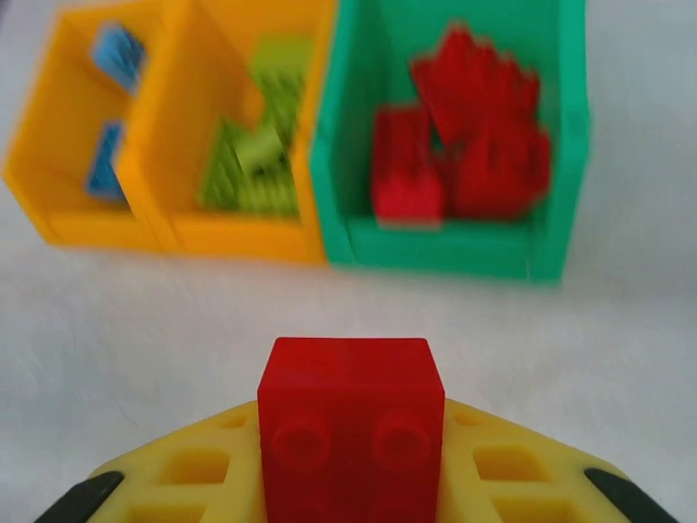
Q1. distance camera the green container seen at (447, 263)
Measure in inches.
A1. 8.6

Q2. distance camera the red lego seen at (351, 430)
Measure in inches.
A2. 2.5

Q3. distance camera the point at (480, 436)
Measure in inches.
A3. 2.8

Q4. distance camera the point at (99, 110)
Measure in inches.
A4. 13.9

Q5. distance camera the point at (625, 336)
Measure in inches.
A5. 8.4

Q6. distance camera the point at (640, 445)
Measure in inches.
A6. 7.9

